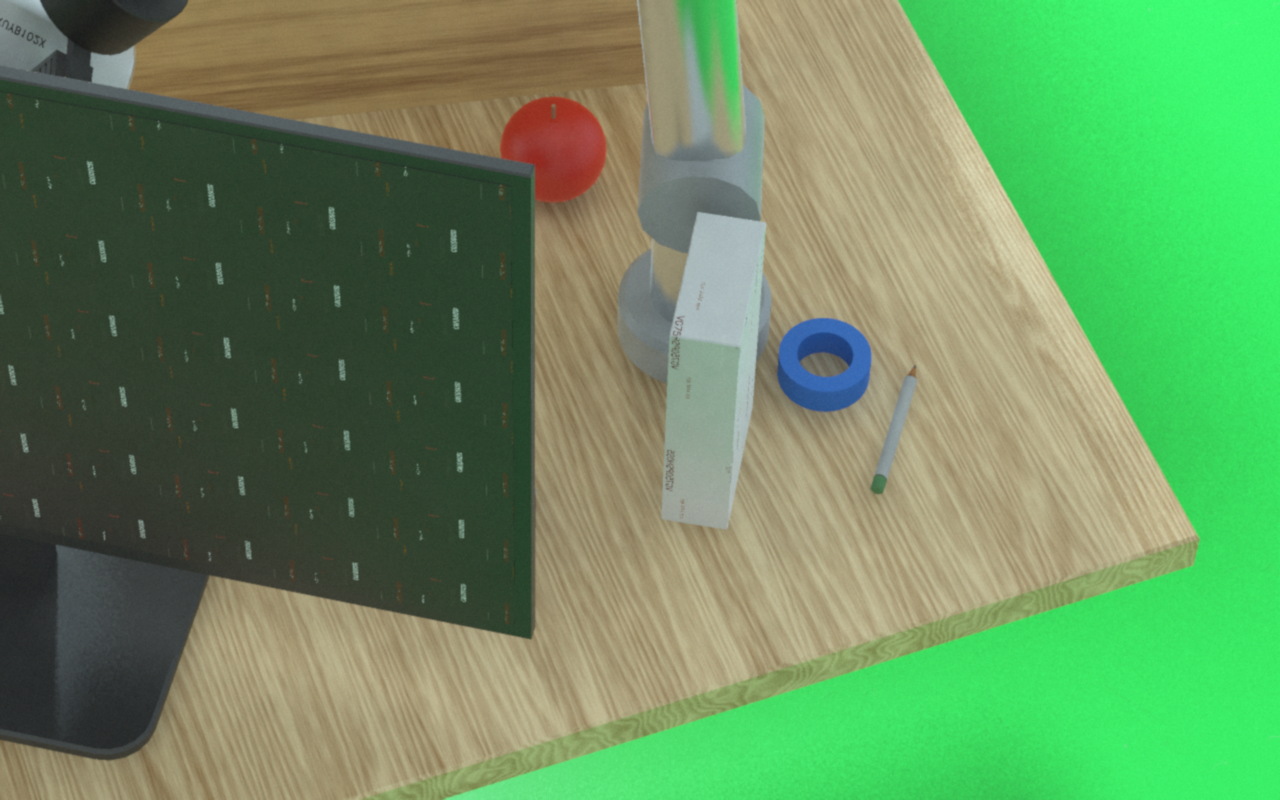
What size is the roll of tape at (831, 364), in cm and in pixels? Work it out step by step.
Real span ~ 5.2 cm
Opposite edges: (778, 359), (869, 369)
Span in the image = sqrt((869 - 778)**2 + (369 - 359)**2) = 92 px
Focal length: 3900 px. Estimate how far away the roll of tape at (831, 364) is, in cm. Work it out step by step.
Distance = focal length * real span / span in the image = 3900 * 5.2 / 92 = 220.4 cm
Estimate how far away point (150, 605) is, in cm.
211.1
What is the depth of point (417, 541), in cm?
197.7
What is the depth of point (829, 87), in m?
2.36
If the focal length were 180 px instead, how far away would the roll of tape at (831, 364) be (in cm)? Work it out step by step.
Distance = focal length * real span / span in the image = 180 * 5.2 / 92 = 10.2 cm
